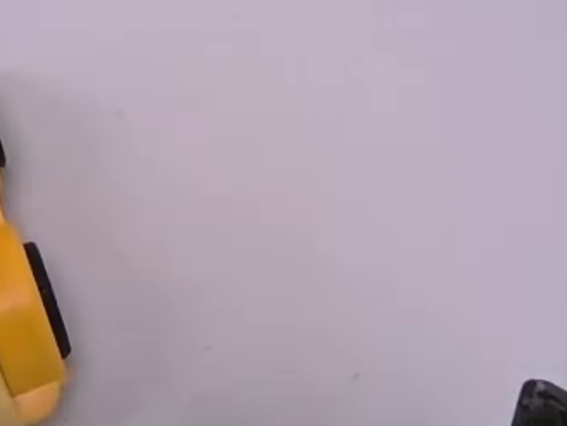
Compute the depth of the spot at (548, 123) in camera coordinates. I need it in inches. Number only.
8.5
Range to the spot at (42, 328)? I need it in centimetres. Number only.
12.8
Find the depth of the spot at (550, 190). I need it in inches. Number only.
8.2
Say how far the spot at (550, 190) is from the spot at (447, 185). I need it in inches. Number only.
1.3
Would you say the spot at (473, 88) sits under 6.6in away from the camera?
No.
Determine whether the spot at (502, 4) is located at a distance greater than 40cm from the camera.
No.
